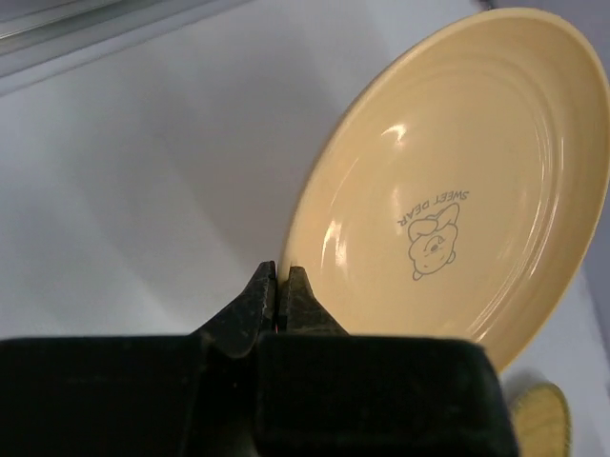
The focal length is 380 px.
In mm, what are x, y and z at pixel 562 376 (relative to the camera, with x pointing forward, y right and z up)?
(548, 393, -214)

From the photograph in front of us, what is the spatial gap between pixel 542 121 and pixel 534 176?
3.1 cm

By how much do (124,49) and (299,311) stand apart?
8.61 inches

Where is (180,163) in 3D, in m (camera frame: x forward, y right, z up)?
(0.248, -0.078, 0.046)

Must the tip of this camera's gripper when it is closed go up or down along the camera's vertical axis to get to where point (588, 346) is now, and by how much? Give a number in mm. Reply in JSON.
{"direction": "down", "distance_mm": 167}

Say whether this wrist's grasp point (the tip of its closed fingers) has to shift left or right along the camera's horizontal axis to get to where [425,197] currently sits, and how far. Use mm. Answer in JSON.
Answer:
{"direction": "right", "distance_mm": 64}

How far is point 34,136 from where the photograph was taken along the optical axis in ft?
0.68

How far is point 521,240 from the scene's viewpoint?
212 millimetres

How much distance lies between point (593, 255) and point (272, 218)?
21.02 inches

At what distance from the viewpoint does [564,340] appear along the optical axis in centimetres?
55.0

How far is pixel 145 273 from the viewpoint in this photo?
9.35 inches

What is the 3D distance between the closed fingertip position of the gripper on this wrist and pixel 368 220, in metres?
0.04

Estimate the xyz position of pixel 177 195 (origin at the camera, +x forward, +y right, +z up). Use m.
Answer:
(0.248, -0.080, 0.024)

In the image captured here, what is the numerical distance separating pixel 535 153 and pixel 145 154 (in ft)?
0.73

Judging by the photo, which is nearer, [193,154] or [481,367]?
[481,367]

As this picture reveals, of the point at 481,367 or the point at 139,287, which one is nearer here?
the point at 481,367

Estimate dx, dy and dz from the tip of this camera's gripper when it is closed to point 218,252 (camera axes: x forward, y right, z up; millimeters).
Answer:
(114, -50, 2)

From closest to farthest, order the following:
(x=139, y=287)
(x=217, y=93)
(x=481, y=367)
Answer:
(x=481, y=367), (x=139, y=287), (x=217, y=93)

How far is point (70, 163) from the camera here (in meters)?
0.21

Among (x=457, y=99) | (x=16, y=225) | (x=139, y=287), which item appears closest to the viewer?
(x=457, y=99)

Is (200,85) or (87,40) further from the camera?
(200,85)

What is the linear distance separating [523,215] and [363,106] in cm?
13.8

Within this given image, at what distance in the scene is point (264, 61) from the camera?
0.28m

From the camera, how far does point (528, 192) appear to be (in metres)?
0.20

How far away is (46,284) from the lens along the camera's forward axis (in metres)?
0.21

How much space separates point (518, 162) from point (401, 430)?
0.652 feet

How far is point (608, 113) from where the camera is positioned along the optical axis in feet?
0.57
